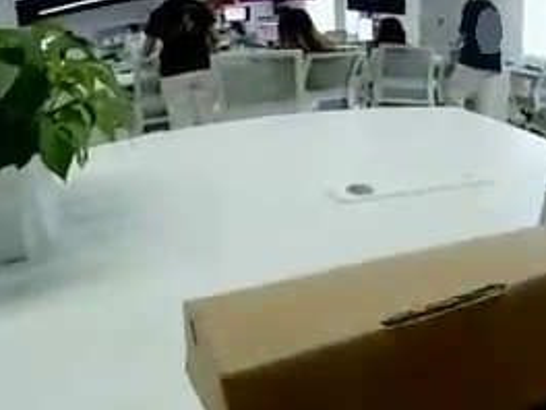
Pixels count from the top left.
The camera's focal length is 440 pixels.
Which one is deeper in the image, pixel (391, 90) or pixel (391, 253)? Pixel (391, 90).
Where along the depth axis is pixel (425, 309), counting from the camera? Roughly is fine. Pixel (425, 309) sits about 104 millimeters away.
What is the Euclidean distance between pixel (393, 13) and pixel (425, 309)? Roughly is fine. I'd say 4243 millimeters.
